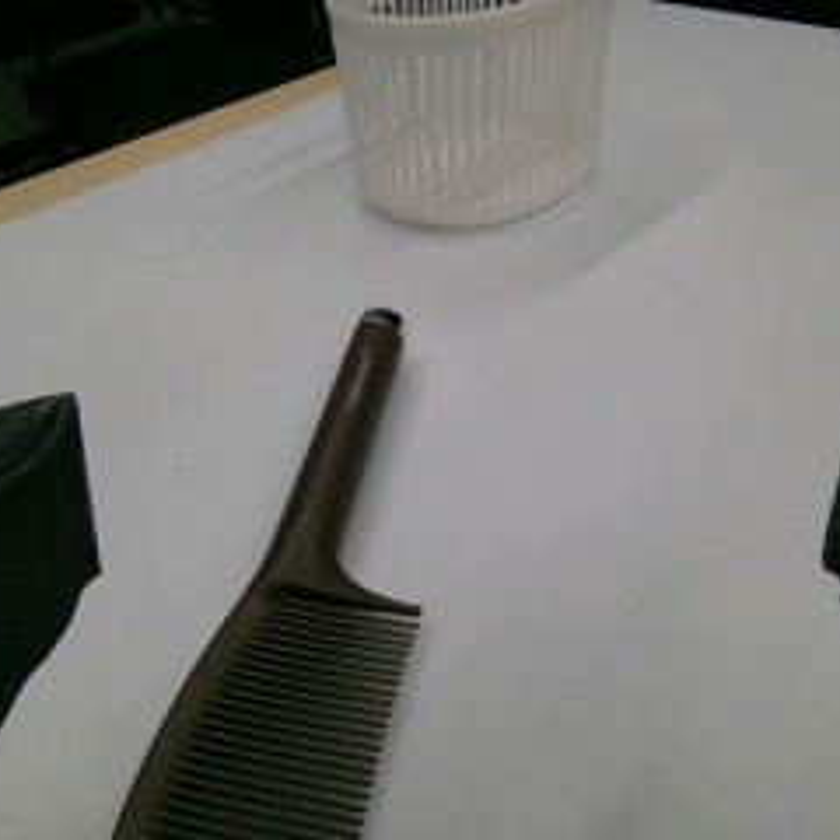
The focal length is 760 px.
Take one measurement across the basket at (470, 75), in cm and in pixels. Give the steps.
Physical span: about 11.5 cm
Edges: (348, 113), (600, 113)
Span in pixels = 600 - 348 = 252 px
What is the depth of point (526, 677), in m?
0.185
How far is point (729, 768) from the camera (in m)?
0.166
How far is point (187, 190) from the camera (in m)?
0.406
